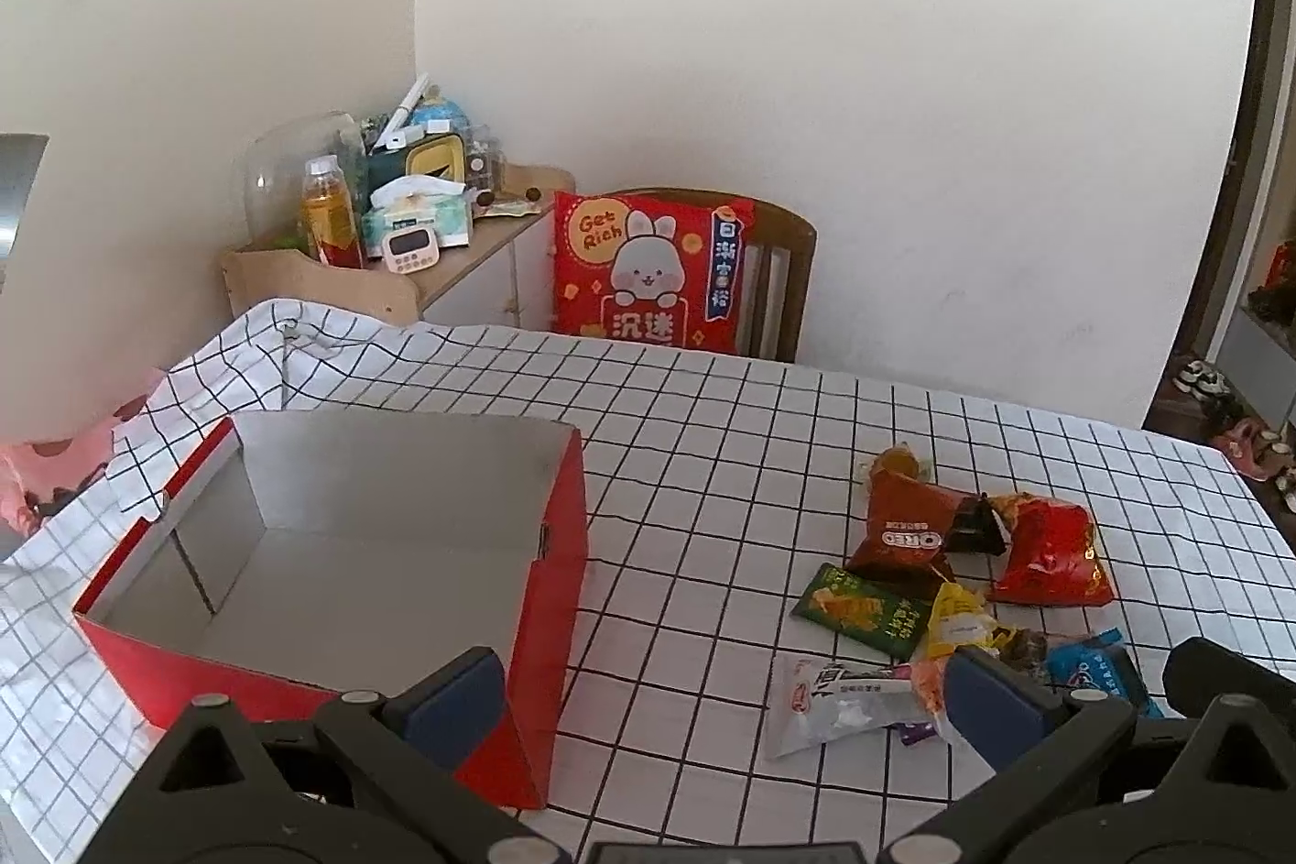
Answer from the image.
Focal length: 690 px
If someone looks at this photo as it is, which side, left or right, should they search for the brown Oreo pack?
right

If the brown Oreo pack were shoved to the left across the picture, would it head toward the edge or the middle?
the middle

